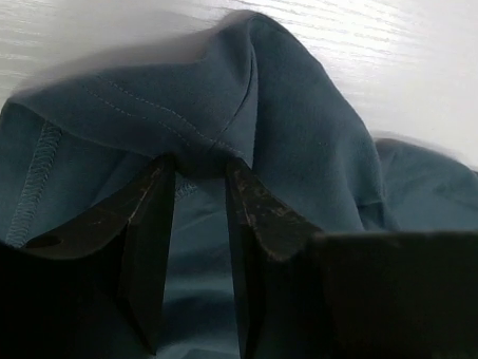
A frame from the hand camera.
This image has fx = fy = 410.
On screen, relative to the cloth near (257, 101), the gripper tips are lower.
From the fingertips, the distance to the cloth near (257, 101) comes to 3cm.
